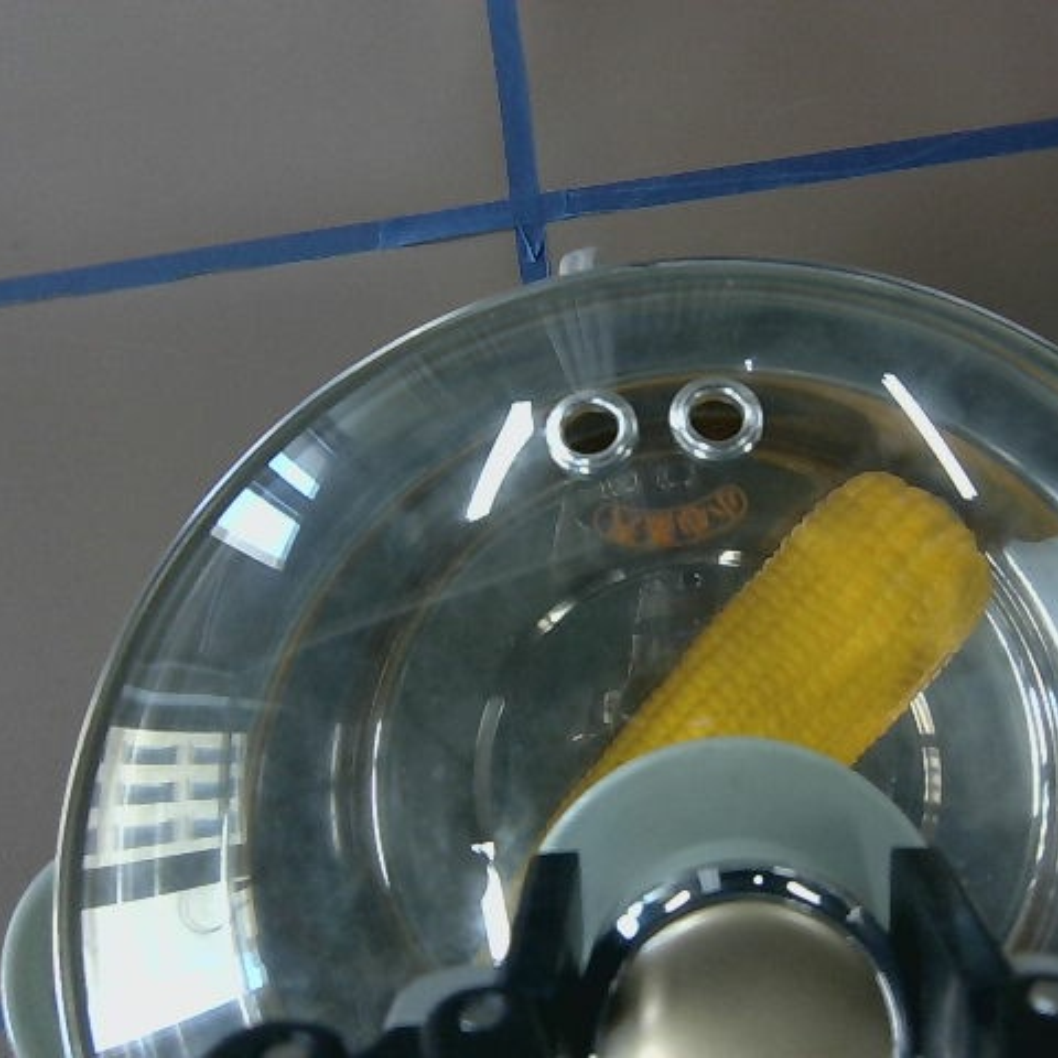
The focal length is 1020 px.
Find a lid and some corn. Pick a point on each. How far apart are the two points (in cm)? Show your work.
Lid: at (404, 622), depth ≈ 25.9 cm
Corn: at (876, 589), depth ≈ 24.2 cm
Difference in the image plane ≈ 11.7 cm
Depth difference = 25.9 - 24.2 = 1.7 cm
Total distance = sqrt(difference in the image plane^2 + depth difference^2) = sqrt(11.7^2 + 1.7^2) = 11.8 cm
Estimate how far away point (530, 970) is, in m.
0.12
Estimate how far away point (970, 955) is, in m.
0.12
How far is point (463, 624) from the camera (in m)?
0.28
